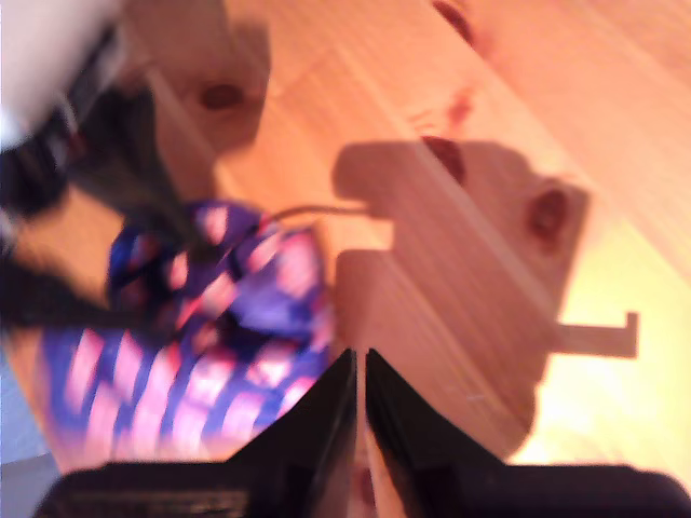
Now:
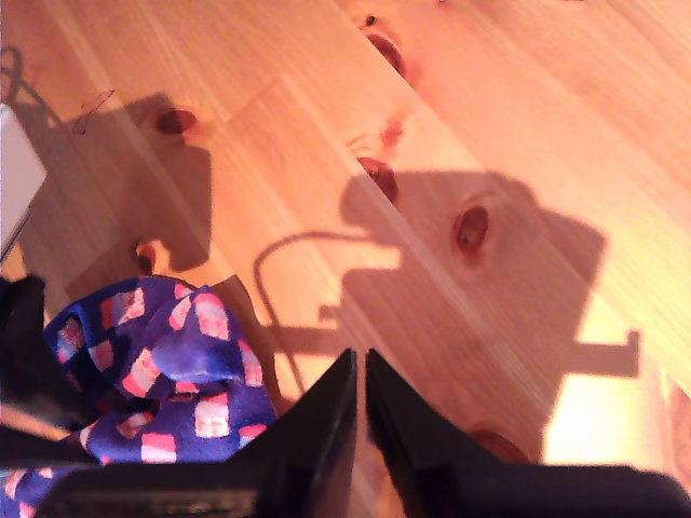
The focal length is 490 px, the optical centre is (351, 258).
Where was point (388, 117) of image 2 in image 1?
[455, 91]
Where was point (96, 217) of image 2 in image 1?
hidden
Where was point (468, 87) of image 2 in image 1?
[544, 60]
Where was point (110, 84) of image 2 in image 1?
[149, 56]
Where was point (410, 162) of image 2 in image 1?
[480, 140]
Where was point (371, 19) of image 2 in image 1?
out of view
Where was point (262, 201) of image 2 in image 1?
[316, 181]
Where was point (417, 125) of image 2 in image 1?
[487, 101]
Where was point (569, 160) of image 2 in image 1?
[658, 140]
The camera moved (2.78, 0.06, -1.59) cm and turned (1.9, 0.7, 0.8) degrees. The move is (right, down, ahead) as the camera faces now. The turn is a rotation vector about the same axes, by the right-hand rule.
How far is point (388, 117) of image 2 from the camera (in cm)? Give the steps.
Match in image 1: (455, 91)
Lens distortion: small
Without the rotation = (455, 91) rotated by (-1.9, -0.7, -0.8) degrees = (445, 108)
Disparity in x = 445 - 388 = 57 px
Pixels from centre = 445 - 351 = 94 px
Depth = (focal length * move right - pixels from centre * move ahead) / disparity = (490 * 2.78 - 94 * (-1.59)) / 57 = (1362.2 - (-149.46)) / 57 = 1511.66 / 57 = 26.5 cm
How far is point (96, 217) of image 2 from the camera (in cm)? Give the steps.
Match in image 1: hidden, so can't triangulate
Depth by eye: about 30.1 cm
